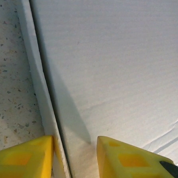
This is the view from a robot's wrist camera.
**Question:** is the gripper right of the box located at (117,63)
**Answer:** No

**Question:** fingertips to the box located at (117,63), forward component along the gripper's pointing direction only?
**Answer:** 42mm more.

